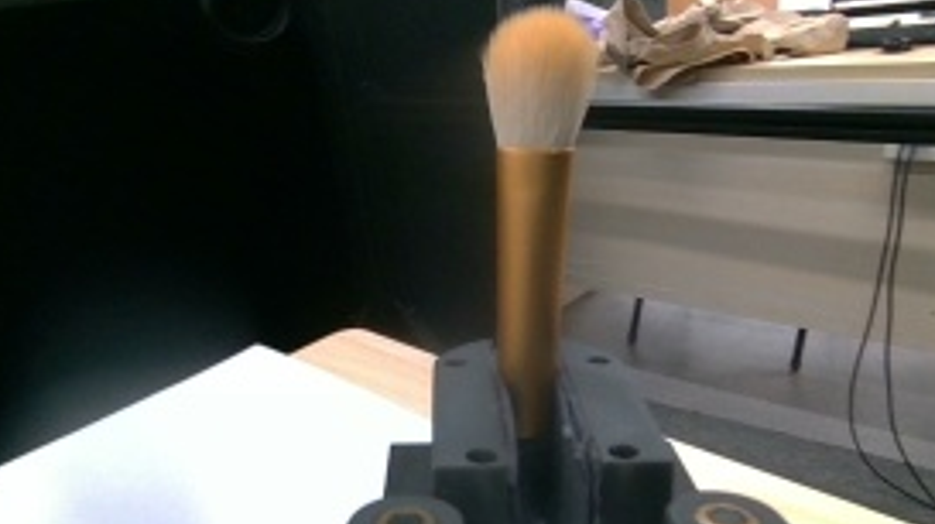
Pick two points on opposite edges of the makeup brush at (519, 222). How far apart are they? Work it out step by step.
Real size ≈ 4.3 cm
Edge pixels: (500, 371), (547, 8)
Size in pixels = sqrt((547 - 500)^2 + (371 - 8)^2) = 366 px
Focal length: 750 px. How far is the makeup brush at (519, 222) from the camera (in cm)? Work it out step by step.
Depth = focal length * real size / size in pixels = 750 * 4.3 / 366 = 8.8 cm
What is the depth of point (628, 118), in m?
1.116
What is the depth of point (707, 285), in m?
1.544
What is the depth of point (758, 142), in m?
1.336
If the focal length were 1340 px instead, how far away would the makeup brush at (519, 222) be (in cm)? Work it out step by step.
Depth = focal length * real size / size in pixels = 1340 * 4.3 / 366 = 15.7 cm
